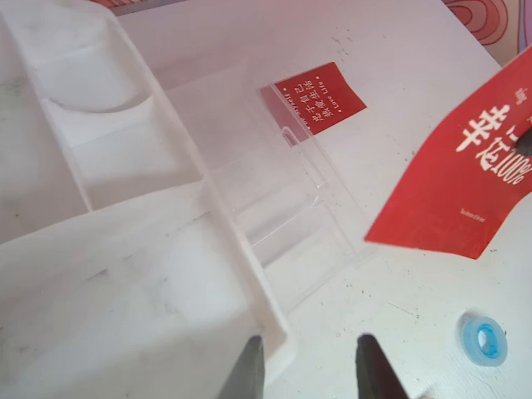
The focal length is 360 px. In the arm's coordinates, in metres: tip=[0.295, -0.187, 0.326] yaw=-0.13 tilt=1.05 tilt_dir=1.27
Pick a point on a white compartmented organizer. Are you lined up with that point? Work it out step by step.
White compartmented organizer: pixel (38, 298)
Spot straight below the gripper: (221, 382)
Error right in the image ≈ -0.106 m
Error up in the image ≈ 0.029 m
Image right, in the arm's axes = (cos(yaw), sin(yaw)) = (cos(-0.13), sin(-0.13)) = (0.992, -0.130)
Image up, in the arm's axes = (-sin(yaw), cos(yaw)) = (0.130, 0.992)
Move = error right * image right + error up * image up = -0.106 * (0.992, -0.130) + 0.029 * (0.130, 0.992) = (-0.101, 0.043) m
New position = tip + move = (0.295, -0.187) + (-0.101, 0.043) = (0.194, -0.144) m
Length of the move = sqrt((-0.101)^2 + 0.043^2) = 0.110 m
Lined up (within 0.02 m)? 0.110 >= 0.02, so no
